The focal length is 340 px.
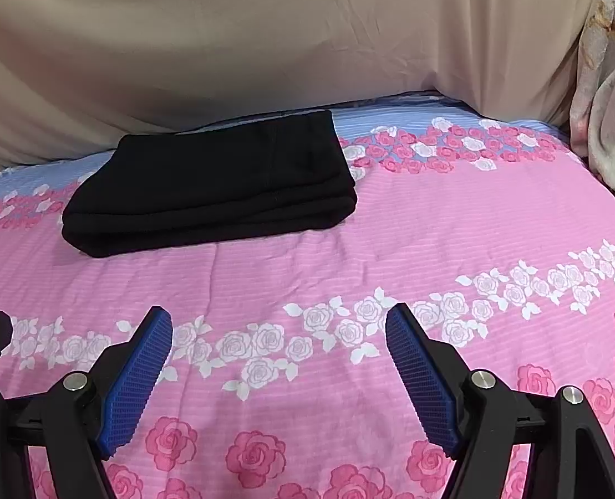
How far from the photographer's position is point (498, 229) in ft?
1.03

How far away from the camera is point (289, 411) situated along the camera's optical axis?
201 mm

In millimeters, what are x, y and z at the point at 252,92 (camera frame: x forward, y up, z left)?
(444, 220, 76)

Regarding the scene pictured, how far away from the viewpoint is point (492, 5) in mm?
346

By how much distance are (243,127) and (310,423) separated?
36.2 centimetres

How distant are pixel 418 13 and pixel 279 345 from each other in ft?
1.45

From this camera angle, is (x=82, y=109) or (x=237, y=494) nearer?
(x=237, y=494)

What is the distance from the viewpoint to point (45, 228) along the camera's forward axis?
1.209ft

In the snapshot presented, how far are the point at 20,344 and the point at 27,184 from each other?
1.350 ft

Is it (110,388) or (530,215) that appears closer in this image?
(110,388)

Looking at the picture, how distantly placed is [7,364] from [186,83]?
40.5 centimetres

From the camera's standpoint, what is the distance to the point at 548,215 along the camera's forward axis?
1.059ft

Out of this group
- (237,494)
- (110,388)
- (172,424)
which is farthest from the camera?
(172,424)

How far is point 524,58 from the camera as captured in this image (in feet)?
1.31

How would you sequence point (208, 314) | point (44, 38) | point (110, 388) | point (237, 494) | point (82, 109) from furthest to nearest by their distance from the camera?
1. point (82, 109)
2. point (44, 38)
3. point (208, 314)
4. point (237, 494)
5. point (110, 388)

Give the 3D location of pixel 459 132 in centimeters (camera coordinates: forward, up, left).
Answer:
(46.8, 17.3, -23.5)

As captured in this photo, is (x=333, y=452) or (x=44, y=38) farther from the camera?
(x=44, y=38)

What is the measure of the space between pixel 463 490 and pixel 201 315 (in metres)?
0.24

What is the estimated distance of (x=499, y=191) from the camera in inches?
14.25

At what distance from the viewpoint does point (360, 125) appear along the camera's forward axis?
1.606ft

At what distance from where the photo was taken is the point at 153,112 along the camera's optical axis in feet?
1.50

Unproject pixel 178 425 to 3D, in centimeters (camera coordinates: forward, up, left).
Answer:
(19.1, -11.6, 8.1)

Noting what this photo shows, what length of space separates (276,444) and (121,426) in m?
0.14
